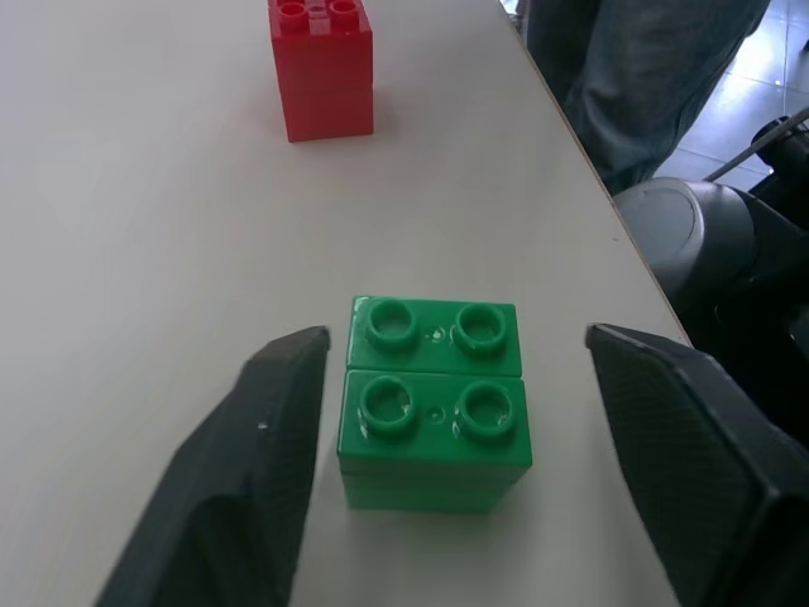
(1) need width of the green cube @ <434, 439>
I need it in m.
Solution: About 0.034 m, judging by the image.
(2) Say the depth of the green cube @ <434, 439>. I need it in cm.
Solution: Around 8.9 cm.
